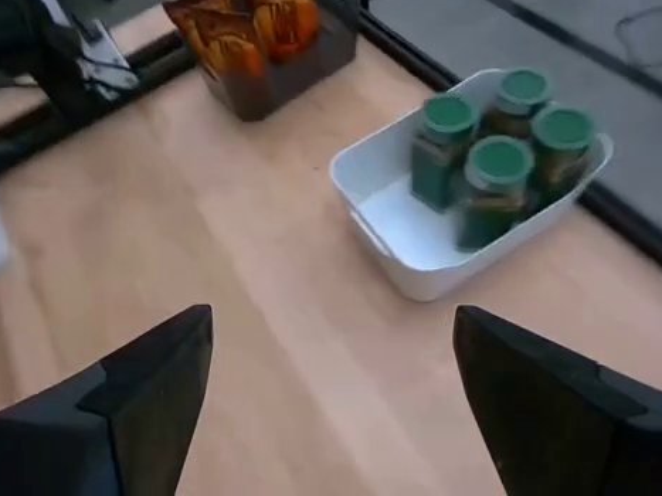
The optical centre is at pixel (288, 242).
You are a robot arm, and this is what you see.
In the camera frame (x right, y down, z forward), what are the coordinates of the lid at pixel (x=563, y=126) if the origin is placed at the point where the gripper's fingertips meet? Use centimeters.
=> (19.3, -10.4, 22.8)
